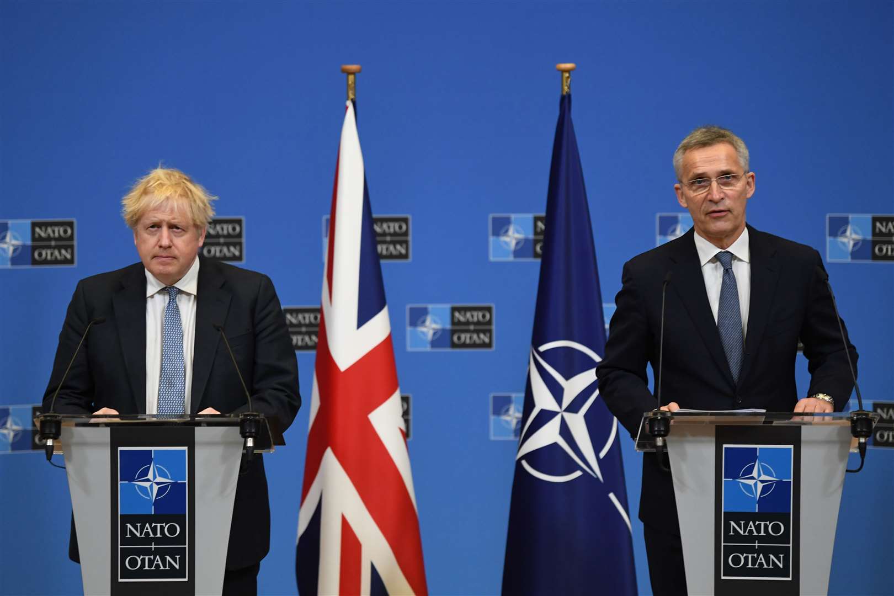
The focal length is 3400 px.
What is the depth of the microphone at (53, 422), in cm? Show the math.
Opposite edges: (94, 318), (54, 467)
Actual size parallel to the image plane ≈ 32.2 cm
Apparent size = sqrt((94 - 54)^2 + (467 - 318)^2) = 154 px
Depth = focal length * actual size / apparent size = 3400 * 32.2 / 154 = 710.9 cm
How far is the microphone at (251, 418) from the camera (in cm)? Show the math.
Opposite edges: (220, 326), (249, 460)
Actual size parallel to the image plane ≈ 28.8 cm
Apparent size = sqrt((249 - 220)^2 + (460 - 326)^2) = 137 px
Depth = focal length * actual size / apparent size = 3400 * 28.8 / 137 = 714.7 cm
